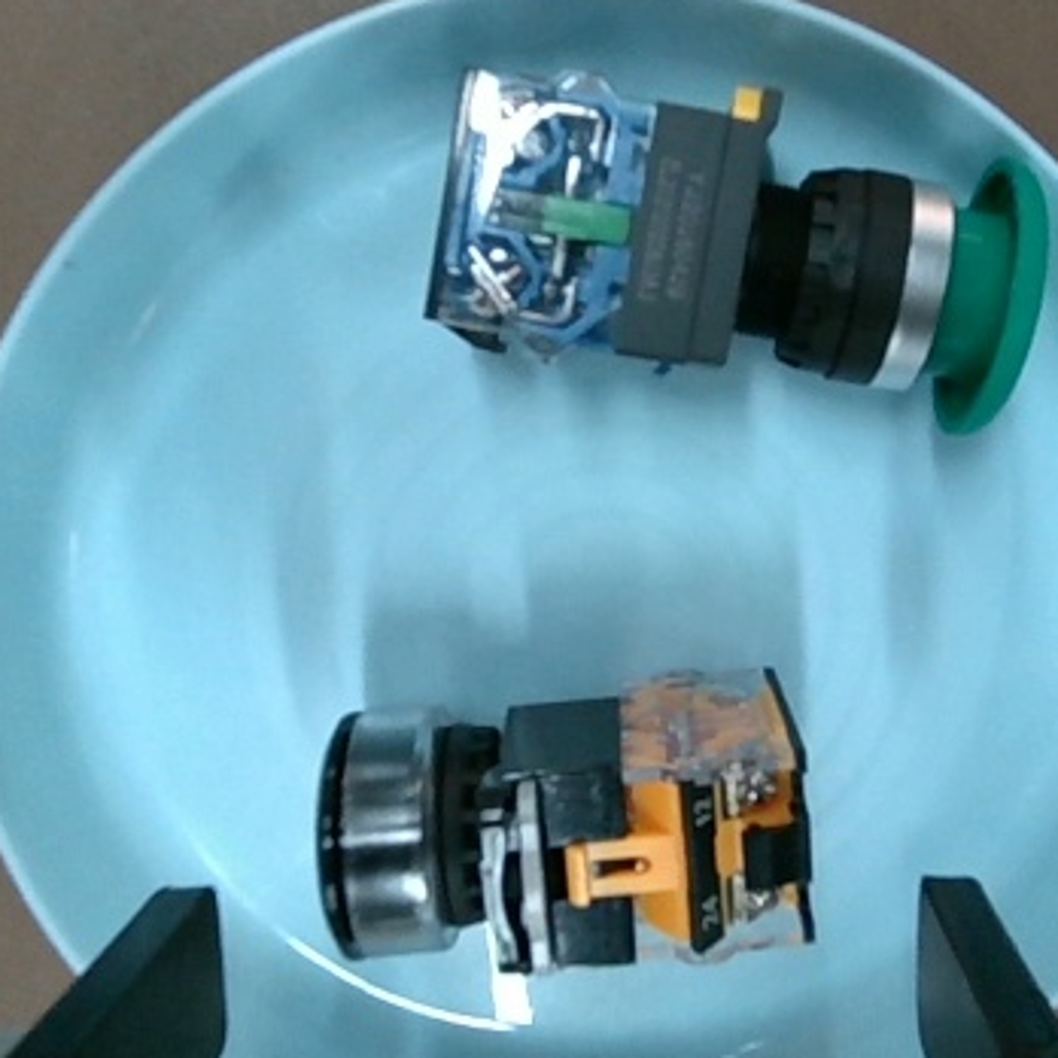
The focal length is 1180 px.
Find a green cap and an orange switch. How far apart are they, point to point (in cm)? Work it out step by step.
Green cap: pixel (989, 302), depth ≈ 15.5 cm
Orange switch: pixel (582, 831), depth ≈ 15.7 cm
Gap in the image plane ≈ 8.8 cm
Depth gap = 15.7 − 15.5 = 0.2 cm
Total distance = √(gap in the image plane² + depth gap²) = √(8.8² + 0.2²) = 8.8 cm
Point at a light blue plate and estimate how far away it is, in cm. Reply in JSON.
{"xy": [217, 512], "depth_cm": 18.1}
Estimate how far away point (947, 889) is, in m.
0.14
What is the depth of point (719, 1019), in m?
0.20
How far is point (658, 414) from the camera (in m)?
0.18
